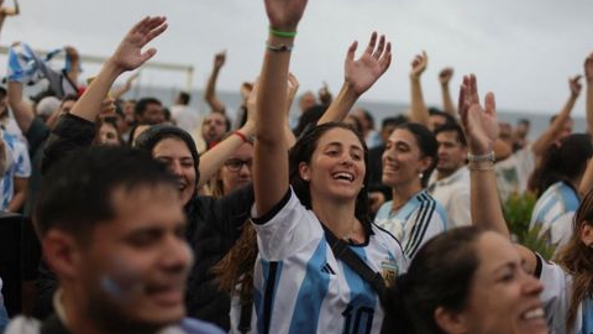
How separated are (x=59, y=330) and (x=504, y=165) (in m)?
8.65

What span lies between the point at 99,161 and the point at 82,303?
12.4 inches

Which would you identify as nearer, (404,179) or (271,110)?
(271,110)

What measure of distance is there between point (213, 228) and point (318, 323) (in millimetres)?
906

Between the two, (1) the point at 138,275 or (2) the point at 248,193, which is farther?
(2) the point at 248,193

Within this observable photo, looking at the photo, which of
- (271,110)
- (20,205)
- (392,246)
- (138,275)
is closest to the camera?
(138,275)

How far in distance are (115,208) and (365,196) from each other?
2.35m

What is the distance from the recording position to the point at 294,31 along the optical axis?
10.7ft

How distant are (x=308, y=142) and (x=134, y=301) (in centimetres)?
216

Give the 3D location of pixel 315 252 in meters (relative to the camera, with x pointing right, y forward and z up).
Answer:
(0.07, 3.51, -0.33)

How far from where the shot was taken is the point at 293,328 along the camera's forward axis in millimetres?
3427

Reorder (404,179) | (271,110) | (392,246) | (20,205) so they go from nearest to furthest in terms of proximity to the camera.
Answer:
(271,110), (392,246), (404,179), (20,205)

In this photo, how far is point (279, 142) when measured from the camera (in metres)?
3.36

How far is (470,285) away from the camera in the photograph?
102 inches

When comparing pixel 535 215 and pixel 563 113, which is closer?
pixel 535 215

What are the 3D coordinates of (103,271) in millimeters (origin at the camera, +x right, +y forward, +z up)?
(-410, 1939, -221)

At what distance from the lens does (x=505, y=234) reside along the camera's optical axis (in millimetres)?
3531

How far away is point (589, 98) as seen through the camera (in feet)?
25.2

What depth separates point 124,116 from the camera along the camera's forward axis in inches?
433

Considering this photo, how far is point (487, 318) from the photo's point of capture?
2.53 metres

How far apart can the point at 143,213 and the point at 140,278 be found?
14 cm

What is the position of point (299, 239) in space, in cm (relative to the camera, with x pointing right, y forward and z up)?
(1, 349, -28)

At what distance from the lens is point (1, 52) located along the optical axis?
11.7 m
